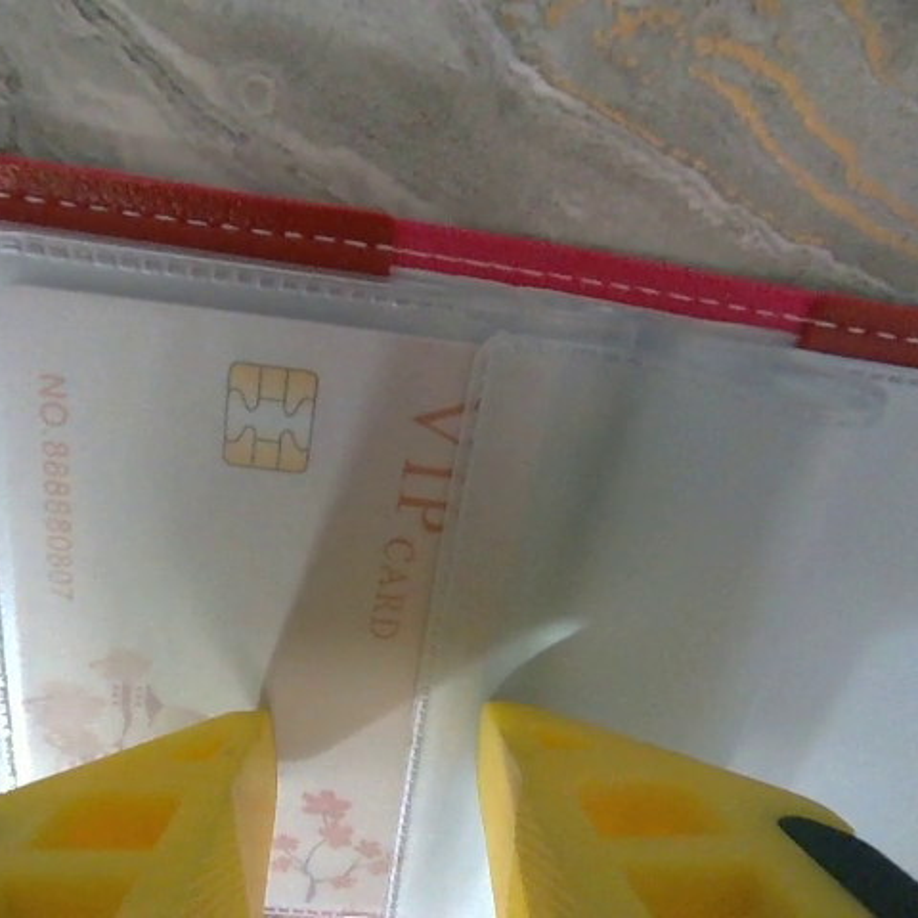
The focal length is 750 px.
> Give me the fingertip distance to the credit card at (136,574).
My estimate: 0.036 m.
